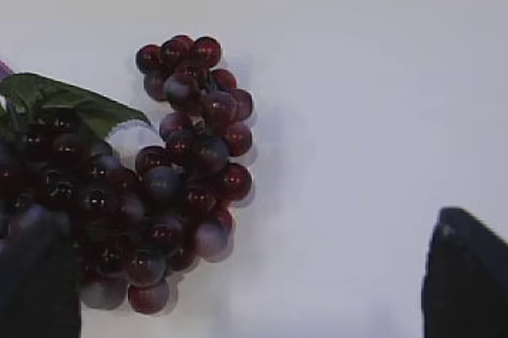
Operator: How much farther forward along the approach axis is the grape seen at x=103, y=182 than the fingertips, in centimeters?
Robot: 16.7
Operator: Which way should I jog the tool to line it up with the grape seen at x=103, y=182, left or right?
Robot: left
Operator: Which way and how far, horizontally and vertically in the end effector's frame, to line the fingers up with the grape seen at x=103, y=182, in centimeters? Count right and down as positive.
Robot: (-6.1, 9.6)
